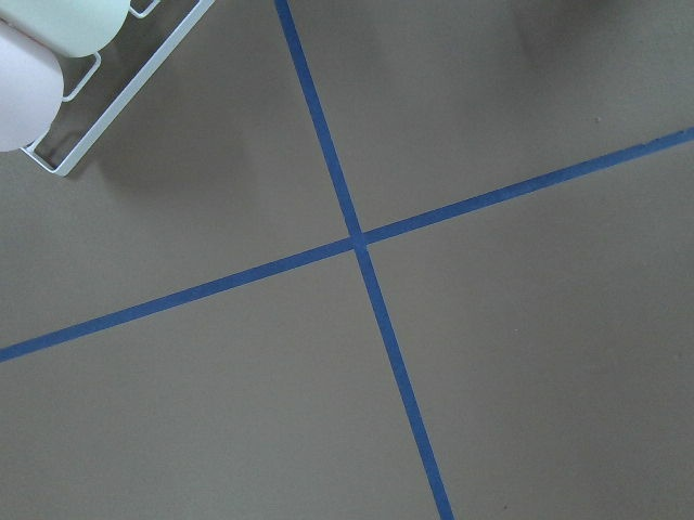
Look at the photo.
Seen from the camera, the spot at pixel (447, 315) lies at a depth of 15.3 in.
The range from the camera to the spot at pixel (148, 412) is 15.4 in.
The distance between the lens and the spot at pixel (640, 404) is 15.2 in.
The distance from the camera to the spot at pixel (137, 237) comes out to 15.5 in.
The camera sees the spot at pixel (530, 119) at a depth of 15.4 in.
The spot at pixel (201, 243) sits 15.5 in from the camera.
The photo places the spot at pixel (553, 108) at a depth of 15.4 in.
